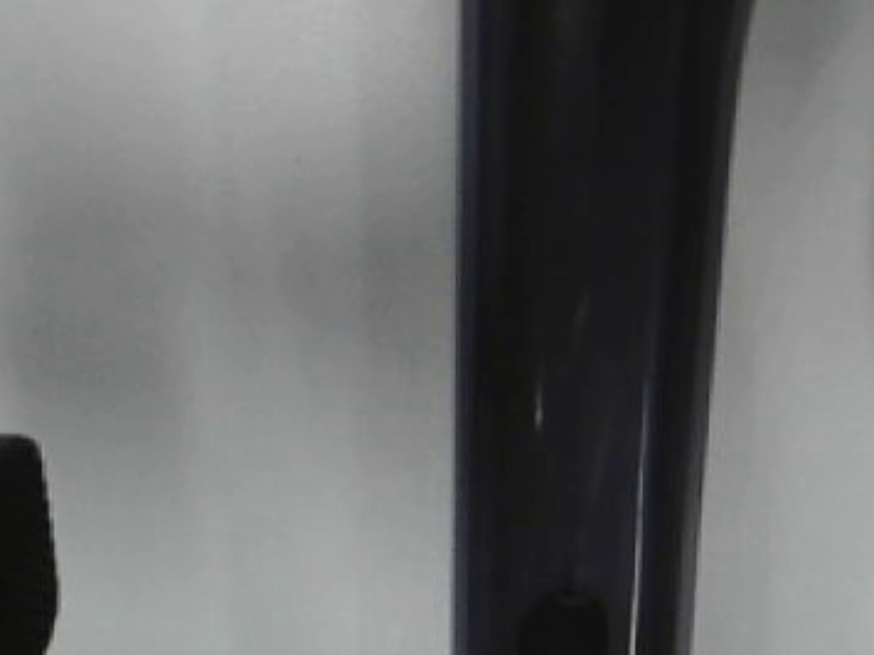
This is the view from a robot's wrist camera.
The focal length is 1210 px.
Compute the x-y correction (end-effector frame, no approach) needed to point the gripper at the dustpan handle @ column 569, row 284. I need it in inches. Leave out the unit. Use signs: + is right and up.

(+0.4, +0.3)

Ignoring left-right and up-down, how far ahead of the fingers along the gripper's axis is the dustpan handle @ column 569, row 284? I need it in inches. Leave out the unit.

1.6

